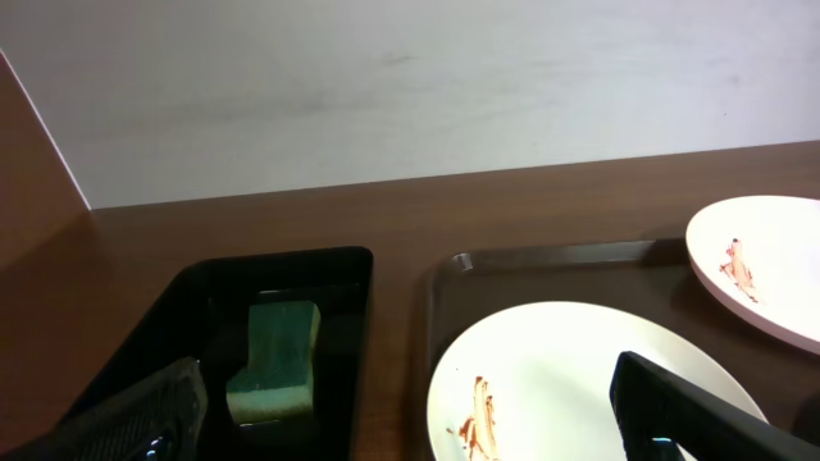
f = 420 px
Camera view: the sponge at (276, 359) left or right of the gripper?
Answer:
Left.
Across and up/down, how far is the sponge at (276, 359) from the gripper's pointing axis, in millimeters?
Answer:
Left by 97 mm and down by 142 mm.
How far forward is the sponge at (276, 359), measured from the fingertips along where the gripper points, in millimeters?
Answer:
157 mm.
